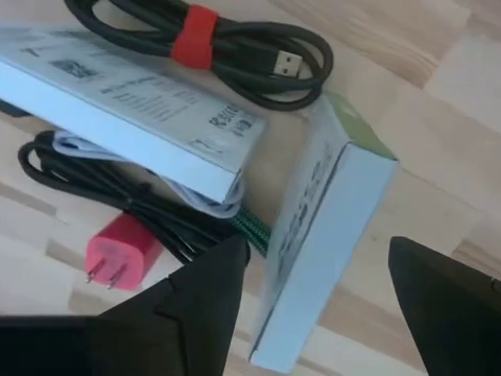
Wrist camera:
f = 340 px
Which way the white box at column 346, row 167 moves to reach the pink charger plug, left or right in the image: left.
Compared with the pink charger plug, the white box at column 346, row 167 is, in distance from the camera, closer.
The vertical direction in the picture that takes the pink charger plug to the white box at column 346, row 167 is up.
